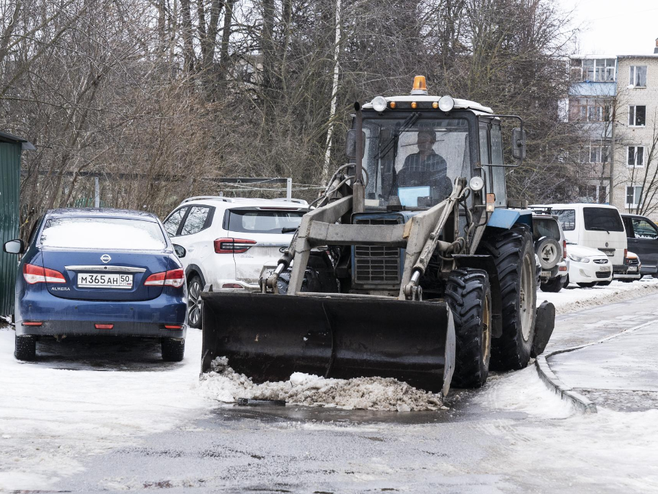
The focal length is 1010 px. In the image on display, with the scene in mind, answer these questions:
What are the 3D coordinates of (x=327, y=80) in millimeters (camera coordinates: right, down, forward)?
(-31, -5050, 30734)

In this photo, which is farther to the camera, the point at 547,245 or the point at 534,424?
the point at 547,245

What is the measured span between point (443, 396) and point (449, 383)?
12cm

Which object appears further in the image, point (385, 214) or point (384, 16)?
point (384, 16)

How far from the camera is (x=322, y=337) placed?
27.2 feet

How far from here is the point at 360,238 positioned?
28.7 ft

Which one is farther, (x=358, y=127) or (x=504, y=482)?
(x=358, y=127)

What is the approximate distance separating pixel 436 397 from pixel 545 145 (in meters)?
29.9

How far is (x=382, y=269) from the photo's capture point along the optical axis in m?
8.96

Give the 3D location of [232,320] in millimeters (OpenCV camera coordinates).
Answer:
(-816, 614, 8508)

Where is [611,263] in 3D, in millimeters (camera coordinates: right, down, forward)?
(7036, 402, 25234)

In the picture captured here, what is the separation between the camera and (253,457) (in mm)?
5793

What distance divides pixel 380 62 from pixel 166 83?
1154 cm

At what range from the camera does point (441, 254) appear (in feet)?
29.8

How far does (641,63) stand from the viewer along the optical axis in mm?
69688

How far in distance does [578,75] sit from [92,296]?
3298 cm

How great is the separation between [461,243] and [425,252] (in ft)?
2.89

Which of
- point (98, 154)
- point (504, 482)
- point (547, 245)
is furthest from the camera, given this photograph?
point (98, 154)

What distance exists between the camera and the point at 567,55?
37.3 metres

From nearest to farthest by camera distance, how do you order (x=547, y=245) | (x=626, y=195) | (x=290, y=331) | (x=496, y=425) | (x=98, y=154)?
(x=496, y=425)
(x=290, y=331)
(x=547, y=245)
(x=98, y=154)
(x=626, y=195)

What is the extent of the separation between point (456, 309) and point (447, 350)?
2.89 feet

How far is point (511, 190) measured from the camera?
35.9 metres

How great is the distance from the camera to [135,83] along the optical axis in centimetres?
1731
